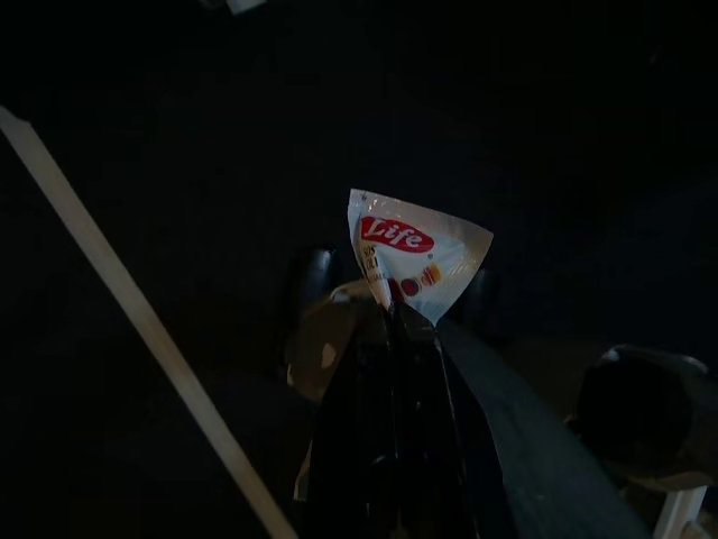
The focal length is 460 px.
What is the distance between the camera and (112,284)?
54.4cm

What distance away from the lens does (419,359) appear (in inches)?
3.13

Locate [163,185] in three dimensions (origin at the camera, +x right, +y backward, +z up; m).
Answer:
(-0.239, -0.539, 0.099)

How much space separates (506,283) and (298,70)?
0.39 m

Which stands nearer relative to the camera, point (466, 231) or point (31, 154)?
point (466, 231)

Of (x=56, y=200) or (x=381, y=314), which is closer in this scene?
(x=381, y=314)

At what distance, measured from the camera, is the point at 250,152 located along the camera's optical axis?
1.807 feet

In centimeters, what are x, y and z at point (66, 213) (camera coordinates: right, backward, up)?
(-34.7, -52.6, 6.4)

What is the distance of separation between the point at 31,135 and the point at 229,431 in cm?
42.0

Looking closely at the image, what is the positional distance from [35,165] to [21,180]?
22 millimetres

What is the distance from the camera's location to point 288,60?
0.54m

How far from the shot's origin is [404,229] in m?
0.13

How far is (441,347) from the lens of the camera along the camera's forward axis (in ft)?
0.28

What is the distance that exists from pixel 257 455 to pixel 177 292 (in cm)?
23.4

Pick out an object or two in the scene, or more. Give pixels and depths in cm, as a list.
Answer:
- white sachet (415, 249): 12.5 cm

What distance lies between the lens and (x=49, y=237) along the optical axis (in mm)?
525

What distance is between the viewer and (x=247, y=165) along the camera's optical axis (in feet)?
1.81
